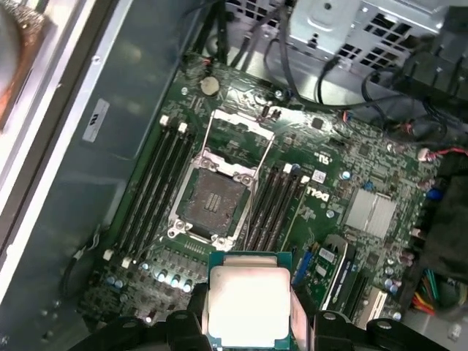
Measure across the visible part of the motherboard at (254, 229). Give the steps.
Physical size: about 30.4 cm
Endpoints: (129, 182), (400, 284)
Size in pixels = sqrt((400 - 129)^2 + (284 - 182)^2) = 290 px
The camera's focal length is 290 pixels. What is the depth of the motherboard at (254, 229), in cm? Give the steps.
Distance from the camera = focal length * physical size / size in pixels = 290 * 30.4 / 290 = 30.4 cm
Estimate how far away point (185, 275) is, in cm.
30.5
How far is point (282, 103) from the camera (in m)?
0.32
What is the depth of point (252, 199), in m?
0.31
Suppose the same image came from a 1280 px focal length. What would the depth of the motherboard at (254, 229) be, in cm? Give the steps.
Distance from the camera = focal length * physical size / size in pixels = 1280 * 30.4 / 290 = 134.2 cm
